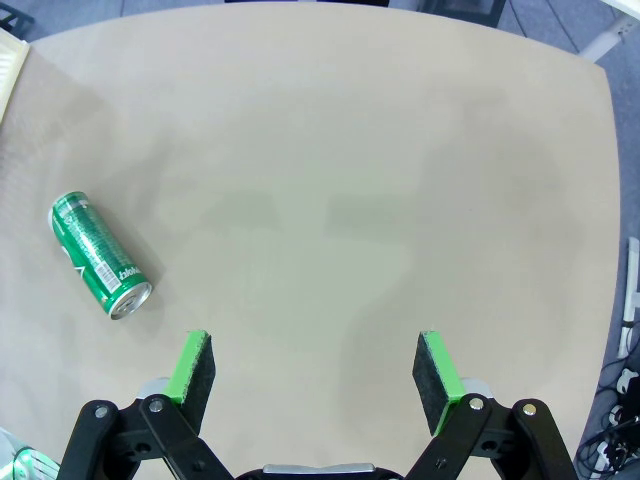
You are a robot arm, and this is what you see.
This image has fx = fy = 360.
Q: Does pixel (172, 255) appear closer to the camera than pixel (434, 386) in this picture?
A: No.
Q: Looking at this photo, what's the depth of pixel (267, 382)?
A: It's 12.6 inches away.
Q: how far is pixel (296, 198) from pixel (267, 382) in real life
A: ~6.8 inches
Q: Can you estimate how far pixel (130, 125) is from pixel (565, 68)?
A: About 19.4 inches apart.
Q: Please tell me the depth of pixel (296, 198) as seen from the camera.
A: 12.8 inches from the camera.
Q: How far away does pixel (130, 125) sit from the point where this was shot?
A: About 13.4 inches.
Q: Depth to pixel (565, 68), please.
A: Maybe 12.2 inches.
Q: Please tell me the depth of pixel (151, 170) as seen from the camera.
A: Pixel (151, 170) sits about 13.2 inches away.
